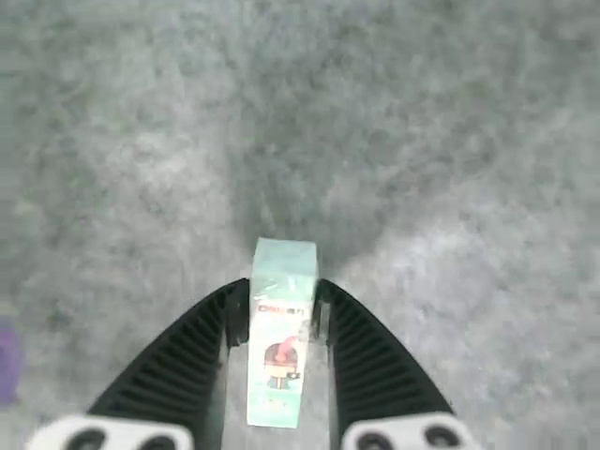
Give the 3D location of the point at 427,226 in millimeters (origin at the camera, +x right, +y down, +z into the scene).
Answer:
(36, 0, 129)

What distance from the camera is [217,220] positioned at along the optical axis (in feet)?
0.410

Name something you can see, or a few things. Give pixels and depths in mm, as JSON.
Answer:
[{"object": "small mint-green box", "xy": [277, 367], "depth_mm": 125}]

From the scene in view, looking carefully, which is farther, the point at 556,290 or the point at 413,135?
the point at 556,290

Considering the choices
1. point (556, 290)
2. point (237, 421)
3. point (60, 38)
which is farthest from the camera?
point (237, 421)

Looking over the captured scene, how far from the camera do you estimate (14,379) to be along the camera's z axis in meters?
0.153

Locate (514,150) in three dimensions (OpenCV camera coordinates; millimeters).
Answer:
(57, -21, 118)

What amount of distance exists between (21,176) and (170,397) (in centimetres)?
7.7

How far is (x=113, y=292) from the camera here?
13.6 centimetres

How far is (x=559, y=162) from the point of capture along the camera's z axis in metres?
0.120

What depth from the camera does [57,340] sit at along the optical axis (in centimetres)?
14.5

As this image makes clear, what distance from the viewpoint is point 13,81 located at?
104 millimetres

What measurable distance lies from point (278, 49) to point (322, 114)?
0.063 feet

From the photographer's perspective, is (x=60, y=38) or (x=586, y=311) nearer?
(x=60, y=38)

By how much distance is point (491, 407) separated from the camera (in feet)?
0.558

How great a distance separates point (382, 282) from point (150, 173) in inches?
3.09

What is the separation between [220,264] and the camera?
0.133m

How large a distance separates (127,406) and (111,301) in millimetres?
68
